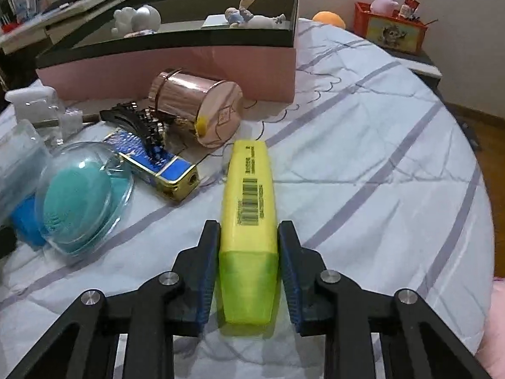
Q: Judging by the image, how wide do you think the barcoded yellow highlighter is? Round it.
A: 2 cm.
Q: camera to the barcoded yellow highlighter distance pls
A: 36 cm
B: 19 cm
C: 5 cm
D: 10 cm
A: D: 10 cm
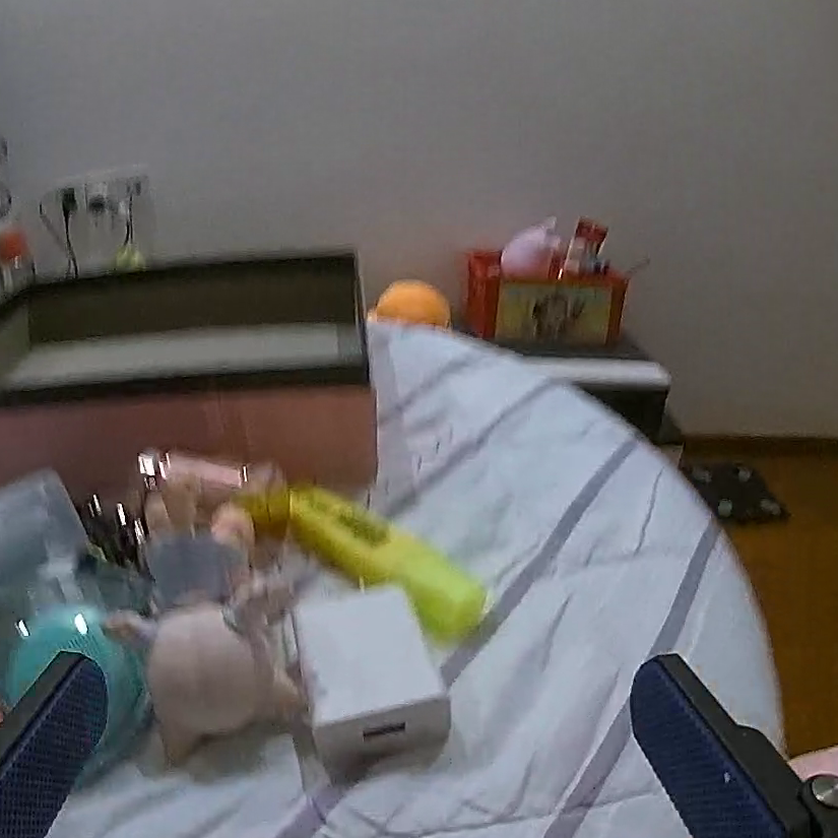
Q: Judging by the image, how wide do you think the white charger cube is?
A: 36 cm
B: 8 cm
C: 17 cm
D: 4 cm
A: D: 4 cm
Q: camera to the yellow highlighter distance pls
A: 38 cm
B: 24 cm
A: B: 24 cm
